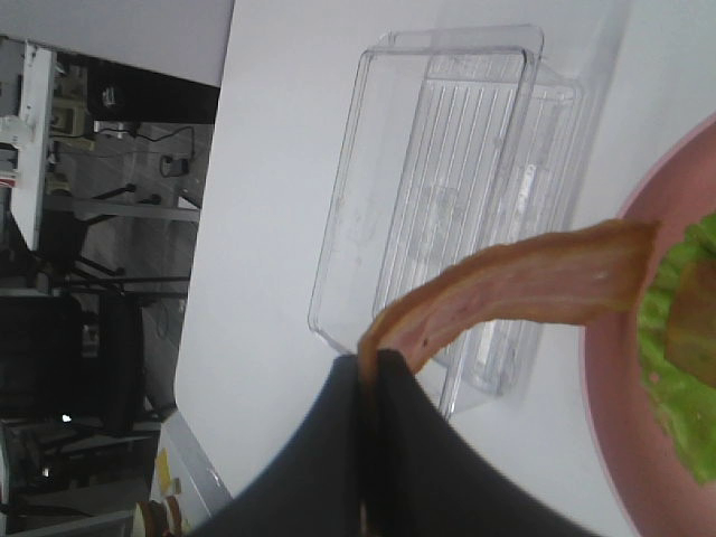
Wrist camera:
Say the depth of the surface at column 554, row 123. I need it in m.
Around 0.292 meters.
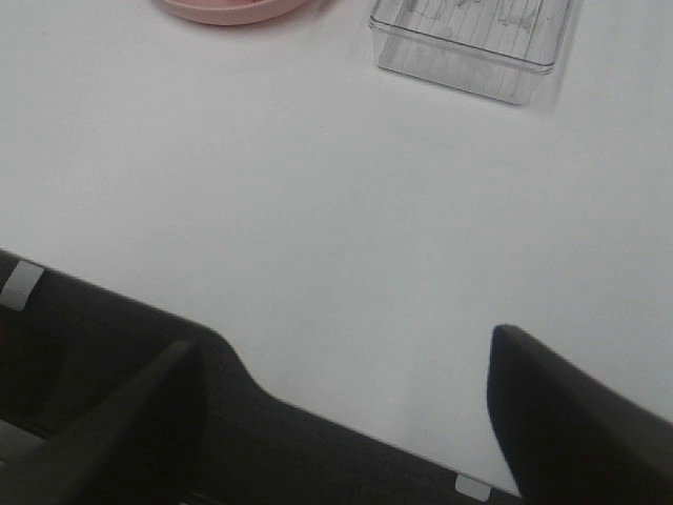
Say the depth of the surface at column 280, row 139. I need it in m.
Around 0.389 meters.
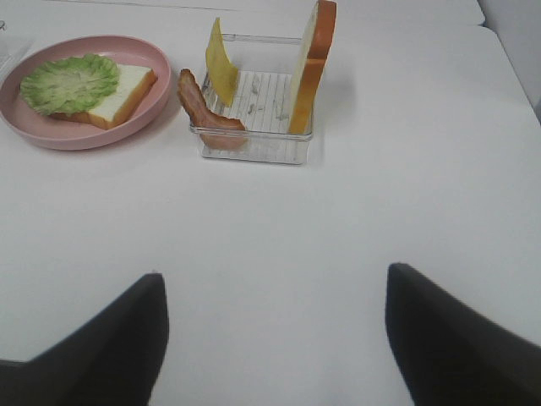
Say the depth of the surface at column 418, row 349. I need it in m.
Around 0.099 meters.
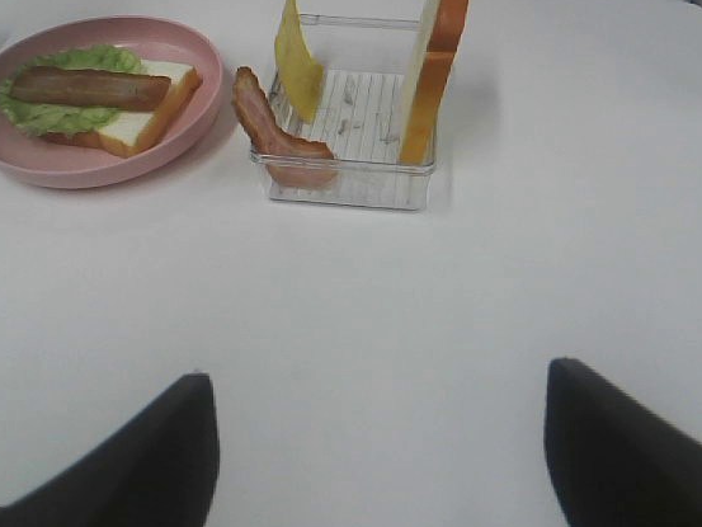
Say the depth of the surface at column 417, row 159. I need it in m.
Around 0.477 meters.
